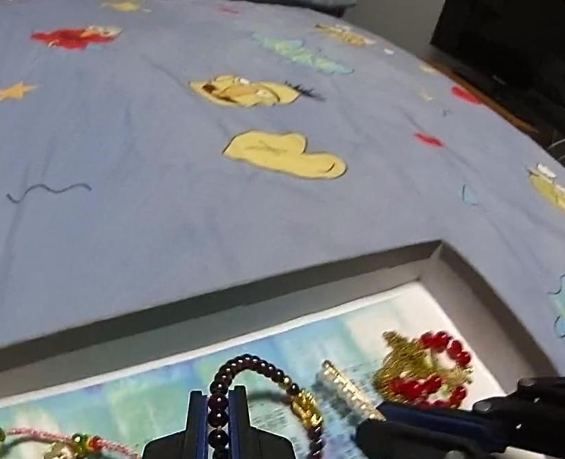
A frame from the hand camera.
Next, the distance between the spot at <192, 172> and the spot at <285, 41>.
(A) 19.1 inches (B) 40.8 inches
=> A
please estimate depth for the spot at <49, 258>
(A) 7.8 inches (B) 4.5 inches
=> A
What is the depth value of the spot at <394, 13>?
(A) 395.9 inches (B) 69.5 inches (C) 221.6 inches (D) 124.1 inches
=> B
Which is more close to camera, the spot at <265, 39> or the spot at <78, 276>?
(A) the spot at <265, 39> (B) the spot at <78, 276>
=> B
